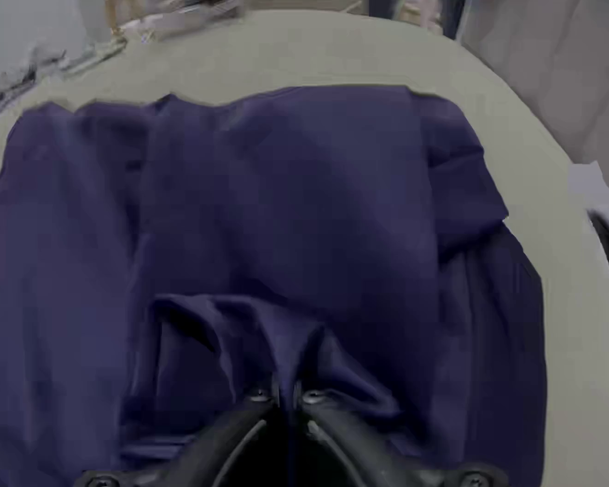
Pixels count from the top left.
How distant is the spot at pixel (x=430, y=61) from the spot at pixel (x=451, y=98)? Give it in mm. Answer in a sentence. Answer: The 3D distance between the spot at pixel (x=451, y=98) and the spot at pixel (x=430, y=61) comes to 147 millimeters.
Give me the depth of the spot at pixel (x=468, y=103). Give it in mm. Answer in a sentence. Answer: The estimated depth of the spot at pixel (x=468, y=103) from the camera is 261 millimeters.
i need the depth for the spot at pixel (x=451, y=98)
Give it in mm. Answer in a sentence. Answer: Measured from the camera, the spot at pixel (x=451, y=98) is 258 millimeters away.
Let me know the depth of the spot at pixel (x=252, y=47). Give it in mm. Answer in a sentence. Answer: Judging by eye, the spot at pixel (x=252, y=47) is 287 millimeters from the camera.
Compute the norm of the vector from the spot at pixel (x=369, y=49) to the spot at pixel (x=427, y=71). Give it in mm. Answer in a sentence. Answer: A string stretched from the spot at pixel (x=369, y=49) to the spot at pixel (x=427, y=71) would measure 91 millimeters.
i need the depth for the spot at pixel (x=430, y=61)
Give it in mm. Answer in a sentence. Answer: The photo places the spot at pixel (x=430, y=61) at a depth of 335 millimeters.
Range to the spot at pixel (x=427, y=71)? Give it in mm. Answer in a sentence. Answer: Judging by eye, the spot at pixel (x=427, y=71) is 301 millimeters from the camera.
